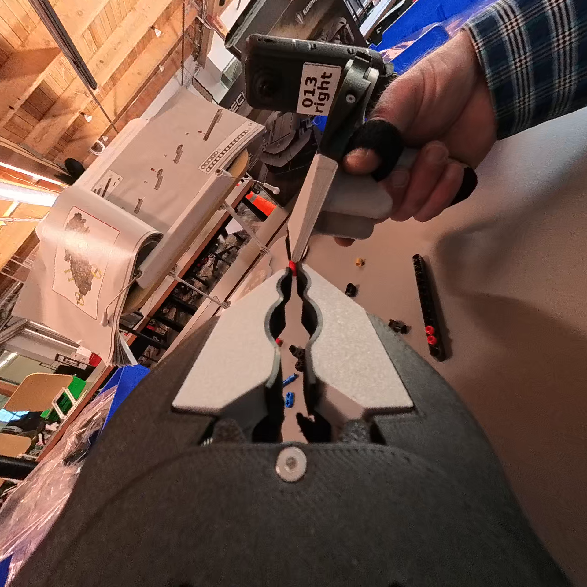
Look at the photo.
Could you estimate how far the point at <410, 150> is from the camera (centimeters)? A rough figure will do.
Depth: 18 centimeters.

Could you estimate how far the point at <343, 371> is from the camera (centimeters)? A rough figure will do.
Depth: 7 centimeters.

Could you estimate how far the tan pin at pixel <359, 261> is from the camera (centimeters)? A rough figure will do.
Depth: 29 centimeters.

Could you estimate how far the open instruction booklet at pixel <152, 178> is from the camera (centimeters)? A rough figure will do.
Depth: 40 centimeters.

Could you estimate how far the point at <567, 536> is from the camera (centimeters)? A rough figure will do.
Depth: 10 centimeters.

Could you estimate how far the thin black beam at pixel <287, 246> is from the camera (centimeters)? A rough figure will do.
Depth: 16 centimeters.

